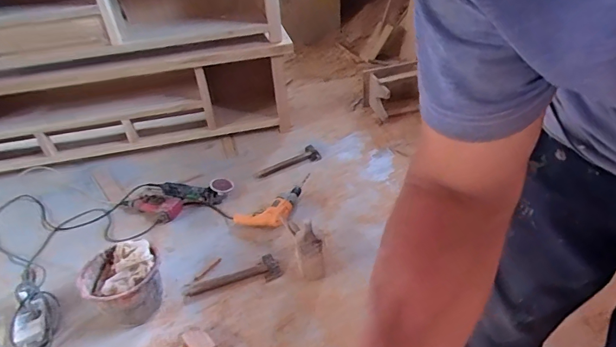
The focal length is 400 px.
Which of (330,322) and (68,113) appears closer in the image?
(330,322)

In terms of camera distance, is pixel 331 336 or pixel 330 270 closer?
pixel 331 336

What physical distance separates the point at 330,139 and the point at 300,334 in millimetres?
1129

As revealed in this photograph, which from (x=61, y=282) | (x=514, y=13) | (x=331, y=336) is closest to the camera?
(x=514, y=13)

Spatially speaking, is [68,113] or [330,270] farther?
[68,113]

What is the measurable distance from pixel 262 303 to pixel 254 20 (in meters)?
1.170

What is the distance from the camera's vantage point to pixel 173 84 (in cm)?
179.6

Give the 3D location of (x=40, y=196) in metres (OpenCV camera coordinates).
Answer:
(-1.194, 0.101, 1.788)

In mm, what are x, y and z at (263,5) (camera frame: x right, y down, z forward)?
(-190, -719, 1719)

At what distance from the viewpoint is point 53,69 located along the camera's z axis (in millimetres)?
1614

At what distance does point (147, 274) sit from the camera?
3.825 feet

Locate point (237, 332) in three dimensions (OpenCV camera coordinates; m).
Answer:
(-0.209, 0.469, 1.184)

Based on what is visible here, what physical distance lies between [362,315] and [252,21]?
1264 mm

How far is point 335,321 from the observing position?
1.213 metres

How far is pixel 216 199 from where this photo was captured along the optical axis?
5.397ft

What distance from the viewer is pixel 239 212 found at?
164.9cm

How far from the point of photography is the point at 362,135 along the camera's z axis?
2096mm

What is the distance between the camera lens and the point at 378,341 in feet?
0.887

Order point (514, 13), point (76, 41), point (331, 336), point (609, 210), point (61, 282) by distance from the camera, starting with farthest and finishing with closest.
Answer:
point (76, 41)
point (61, 282)
point (331, 336)
point (609, 210)
point (514, 13)

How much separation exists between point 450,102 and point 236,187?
1443 mm

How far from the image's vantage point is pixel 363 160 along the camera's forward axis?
1.903 m

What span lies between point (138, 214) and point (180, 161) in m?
0.396

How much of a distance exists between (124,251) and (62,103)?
3.192 feet
